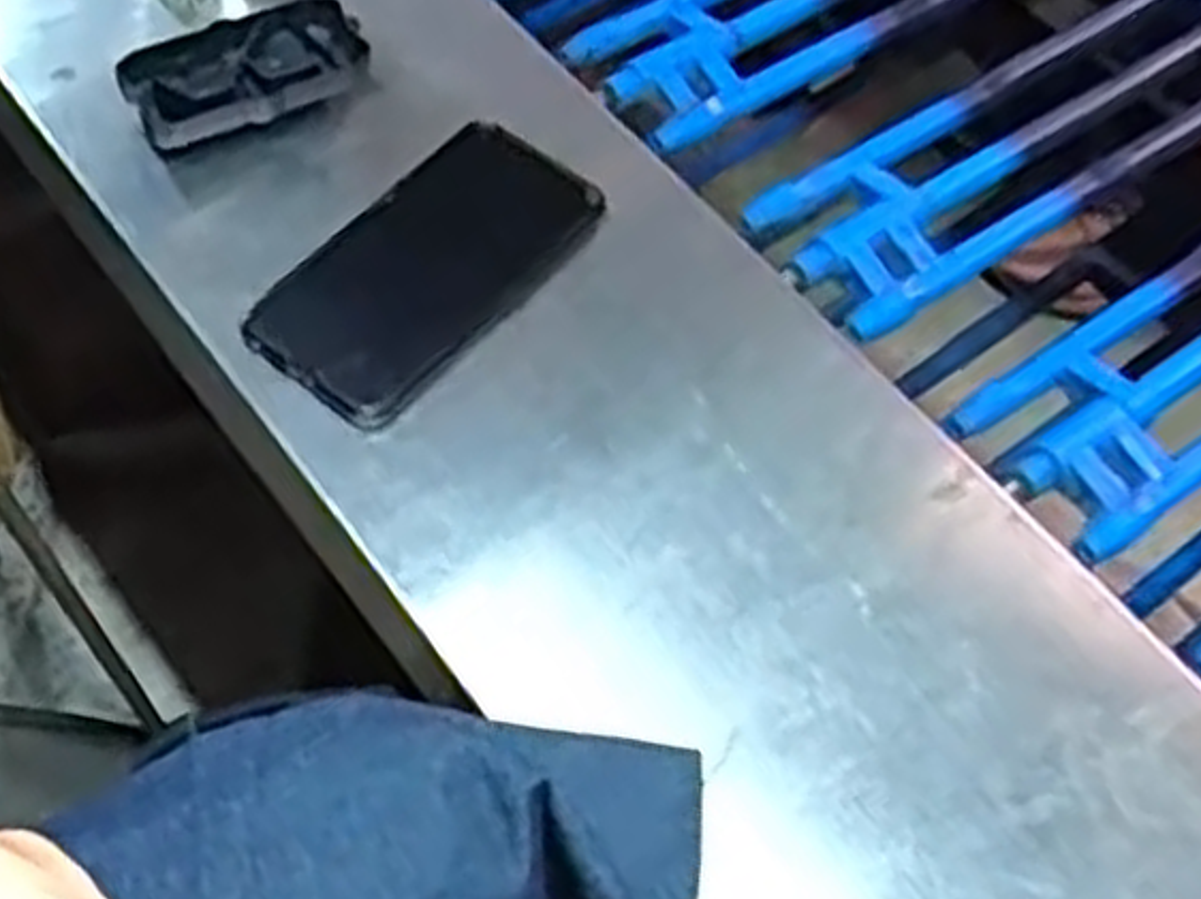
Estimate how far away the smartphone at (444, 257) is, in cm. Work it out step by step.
Edge pixels: (295, 383), (549, 157)
Real size across the view: about 14.9 cm
Size in pixels = sqrt((549 - 295)^2 + (383 - 157)^2) = 340 px
Focal length: about 1520 px
Distance = focal length * real size / size in pixels = 1520 * 14.9 / 340 = 66.6 cm
